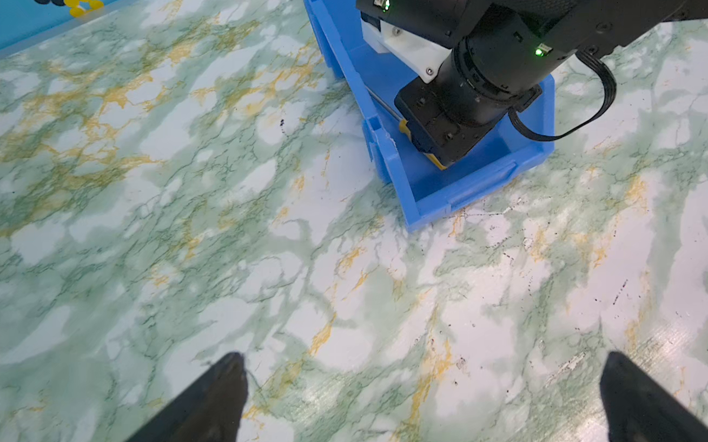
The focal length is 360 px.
**From where this photo was taken, how far away is the spot at pixel (282, 126)?**
41cm

**how far away is the spot at pixel (422, 248) from the camera in this shot**
36cm

**Please tell me the depth of the spot at pixel (255, 152) as seen from the camera.**
41cm

**At what distance from the camera does the spot at pixel (90, 14) appear?**
49cm

**How far away from the viewer does the spot at pixel (83, 226) sit?**
42cm

**What is the Euclidean distance between the spot at pixel (21, 293) and the spot at pixel (282, 126)?**
27cm

**Estimate the extra distance from the camera to the spot at pixel (21, 293) compared with the spot at pixel (677, 125).**
7cm

